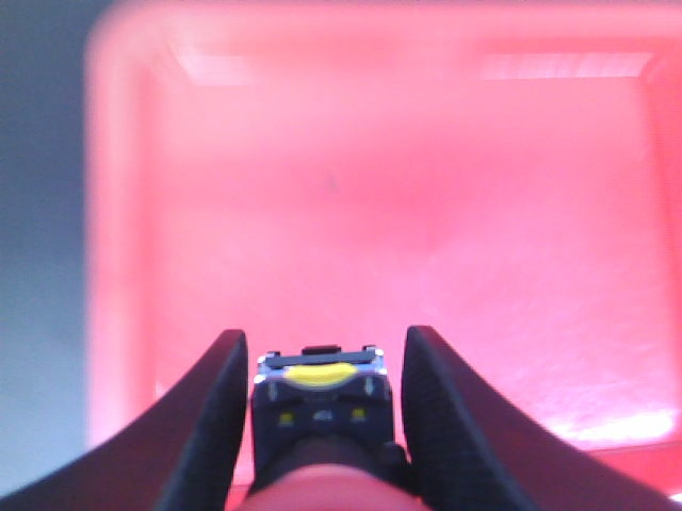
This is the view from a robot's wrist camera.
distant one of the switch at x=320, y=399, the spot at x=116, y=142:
The spot at x=116, y=142
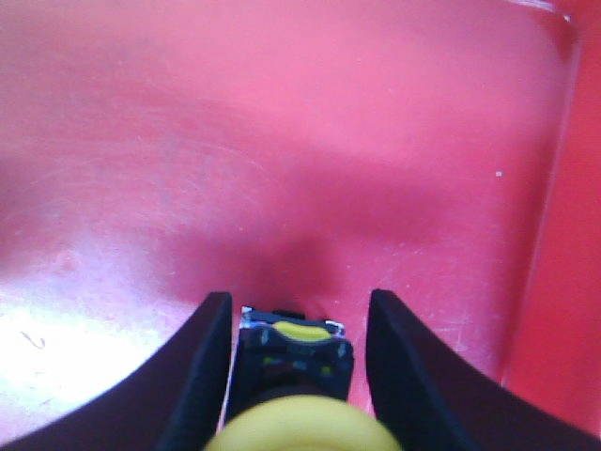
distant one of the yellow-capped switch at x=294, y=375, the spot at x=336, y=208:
The spot at x=336, y=208
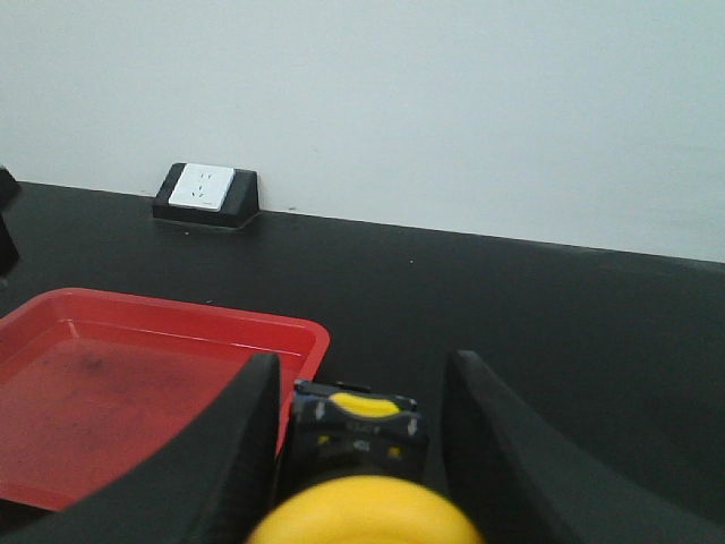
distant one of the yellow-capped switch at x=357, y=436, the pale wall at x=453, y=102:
The pale wall
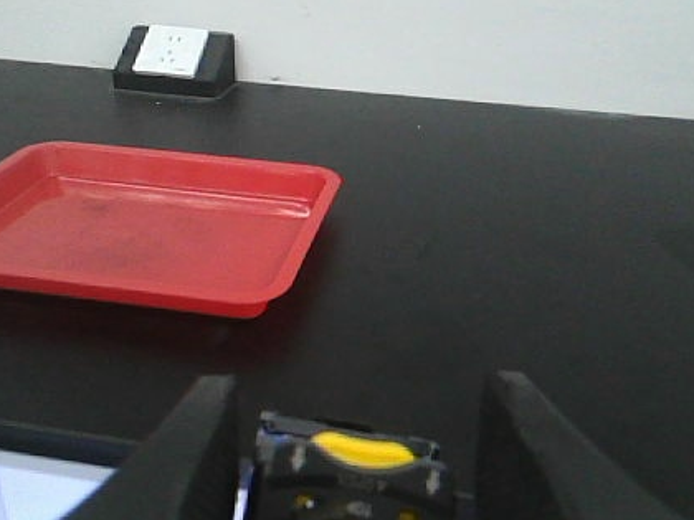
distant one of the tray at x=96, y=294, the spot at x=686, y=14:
The spot at x=686, y=14
